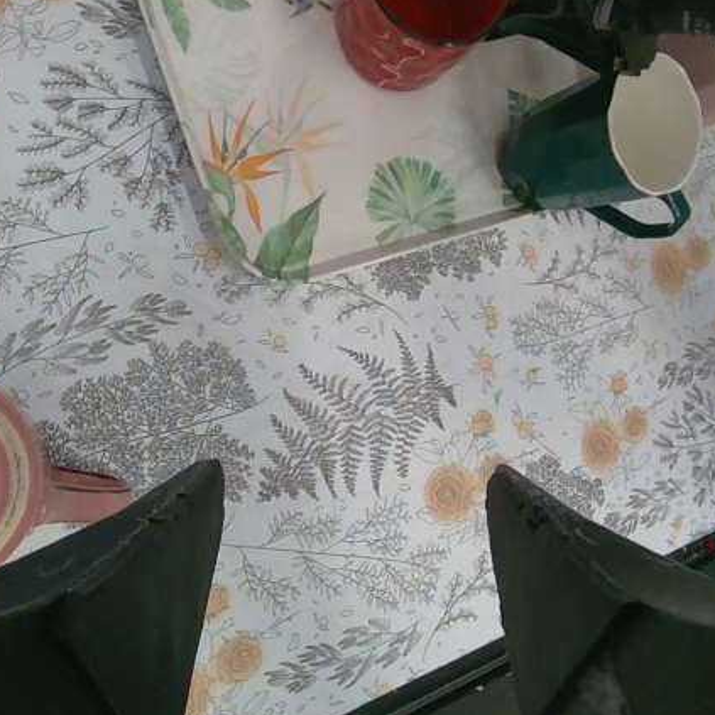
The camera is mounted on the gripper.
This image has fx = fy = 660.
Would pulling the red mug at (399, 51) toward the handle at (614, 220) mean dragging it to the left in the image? No.
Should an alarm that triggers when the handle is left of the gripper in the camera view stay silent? Yes.
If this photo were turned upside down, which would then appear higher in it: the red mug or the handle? The handle.
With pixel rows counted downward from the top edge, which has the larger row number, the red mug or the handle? The handle.
